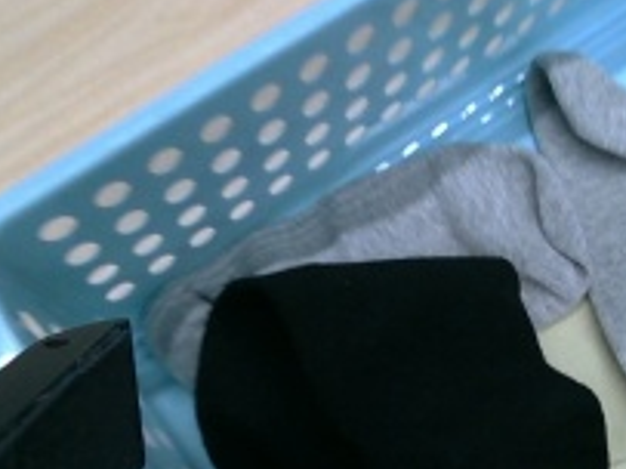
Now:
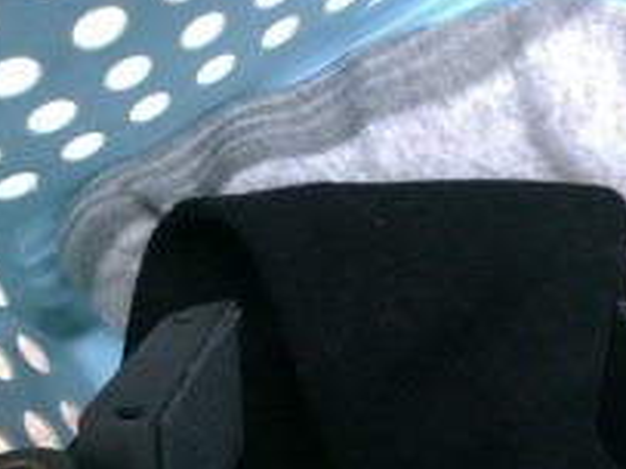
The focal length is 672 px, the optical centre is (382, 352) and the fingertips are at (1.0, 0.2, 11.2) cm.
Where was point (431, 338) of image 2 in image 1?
[386, 350]
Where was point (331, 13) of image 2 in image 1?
[313, 171]
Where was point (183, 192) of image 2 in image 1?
[227, 282]
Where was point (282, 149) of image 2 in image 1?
[287, 256]
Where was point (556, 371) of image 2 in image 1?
[475, 373]
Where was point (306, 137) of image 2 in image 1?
[302, 247]
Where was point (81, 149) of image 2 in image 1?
[161, 266]
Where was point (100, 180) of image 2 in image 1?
[170, 286]
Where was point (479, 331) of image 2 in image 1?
[418, 346]
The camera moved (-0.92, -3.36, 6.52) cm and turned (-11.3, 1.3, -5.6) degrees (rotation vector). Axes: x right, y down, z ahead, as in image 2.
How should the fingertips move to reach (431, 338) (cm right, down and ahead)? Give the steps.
Same point in image 1: (386, 350)
Lens distortion: small
Corrected for the turn = (386, 350) rotated by (11.3, -1.3, 5.6) degrees = (377, 215)
Parallax in y = 215 - 338 = -123 px
Pixels from centre = 215 - 352 = -137 px
Depth = (focal length * move down - pixels from centre * move ahead) / parallax = (672 * (-3.36) - (-137) * 6.52) / (-123) = (-2257.92 - (-893.24)) / (-123) = -1364.68 / (-123) = 11.1 cm
Right of the camera = (x - centre x) * depth / focal length = (431 - 382) * 11.1 / 672 = 0.8 cm
Down from the camera = (y - centre y) * depth / focal length = (338 - 352) * 11.1 / 672 = -0.2 cm
Offset = (right, down, depth) - fingertips = (0.8, -0.2, 11.1) - (1.0, 0.2, 11.2) = (-0.2, -0.4, -0.1) cm
Between the fingers? yes
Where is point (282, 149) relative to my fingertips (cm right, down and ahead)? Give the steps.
Same point in image 1: (287, 256)
Lens distortion: small
Corrected for the turn = (287, 256) rotated by (11.3, -1.3, 5.6) degrees = (283, 104)
Parallax in y = 104 - 149 = -45 px
Pixels from centre = 104 - 352 = -248 px
Depth = (focal length * move down - pixels from centre * move ahead) / parallax = (672 * (-3.36) - (-248) * 6.52) / (-45) = (-2257.92 - (-1616.96)) / (-45) = -640.96 / (-45) = 14.2 cm
Right of the camera = (x - centre x) * depth / focal length = (282 - 382) * 14.2 / 672 = -2.1 cm
Down from the camera = (y - centre y) * depth / focal length = (149 - 352) * 14.2 / 672 = -4.3 cm
Offset = (right, down, depth) - fingertips = (-2.1, -4.3, 14.2) - (1.0, 0.2, 11.2) = (-3.1, -4.5, 3.0) cm
Between the fingers? no
